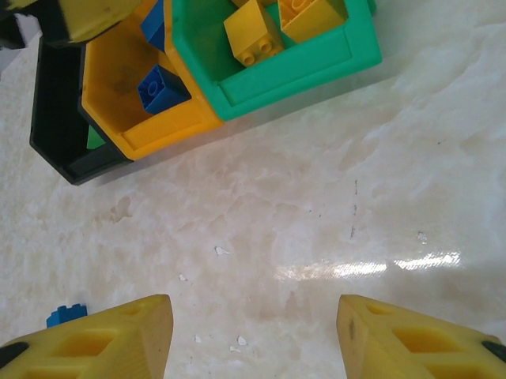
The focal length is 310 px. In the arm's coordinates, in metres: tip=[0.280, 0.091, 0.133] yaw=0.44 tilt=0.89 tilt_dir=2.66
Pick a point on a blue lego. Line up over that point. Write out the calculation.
Blue lego: pixel (64, 315)
Going straight down, the gripper lands at: (373, 284)
Gap right in the image ≈ -0.340 m
Gap up in the image ≈ -0.047 m
Image right, in the arm's axes = (cos(yaw), sin(yaw)) = (cos(0.44), sin(0.44)) = (0.905, 0.426)
Image up, in the arm's axes = (-sin(yaw), cos(yaw)) = (-0.426, 0.905)
Move = gap right × image right + gap up × image up = -0.340 × (0.905, 0.426) + (-0.047) × (-0.426, 0.905) = (-0.288, -0.187) m
Target = tip + move = (0.280, 0.091) + (-0.288, -0.187) = (-0.008, -0.096) m
Length of the move = √((-0.288)² + (-0.187)²) = 0.343 m
Lined up already (within 0.02 m)? 0.343 ≥ 0.02, so no
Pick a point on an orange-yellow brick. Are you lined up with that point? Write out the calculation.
Orange-yellow brick: pixel (255, 41)
Going straight down, the gripper lands at: (373, 284)
Gap right in the image ≈ -0.057 m
Gap up in the image ≈ 0.172 m
Image right, in the arm's axes = (cos(yaw), sin(yaw)) = (cos(0.44), sin(0.44)) = (0.905, 0.426)
Image up, in the arm's axes = (-sin(yaw), cos(yaw)) = (-0.426, 0.905)
Move = gap right × image right + gap up × image up = -0.057 × (0.905, 0.426) + 0.172 × (-0.426, 0.905) = (-0.125, 0.131) m
Target = tip + move = (0.280, 0.091) + (-0.125, 0.131) = (0.155, 0.222) m
Length of the move = √((-0.125)² + 0.131²) = 0.181 m
Lined up (within 0.02 m)? 0.181 ≥ 0.02, so no
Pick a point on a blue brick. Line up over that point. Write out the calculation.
Blue brick: pixel (153, 27)
Going straight down, the gripper lands at: (373, 284)
Gap right in the image ≈ -0.182 m
Gap up in the image ≈ 0.246 m
Image right, in the arm's axes = (cos(yaw), sin(yaw)) = (cos(0.44), sin(0.44)) = (0.905, 0.426)
Image up, in the arm's axes = (-sin(yaw), cos(yaw)) = (-0.426, 0.905)
Move = gap right × image right + gap up × image up = -0.182 × (0.905, 0.426) + 0.246 × (-0.426, 0.905) = (-0.270, 0.145) m
Target = tip + move = (0.280, 0.091) + (-0.270, 0.145) = (0.010, 0.236) m
Length of the move = √((-0.270)² + 0.145²) = 0.306 m
Lined up already (within 0.02 m)? 0.306 ≥ 0.02, so no
